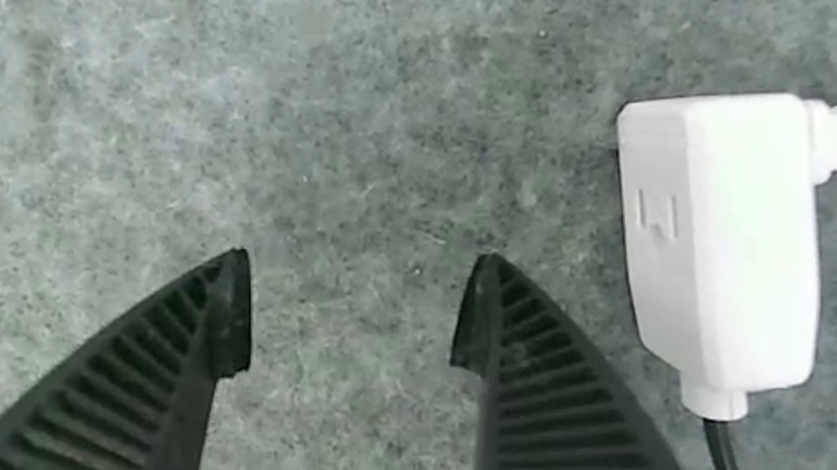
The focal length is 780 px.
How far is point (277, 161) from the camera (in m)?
0.16
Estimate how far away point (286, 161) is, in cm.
15.6
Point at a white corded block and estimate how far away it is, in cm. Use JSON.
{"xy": [716, 248], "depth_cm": 13.0}
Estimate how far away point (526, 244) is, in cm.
15.7
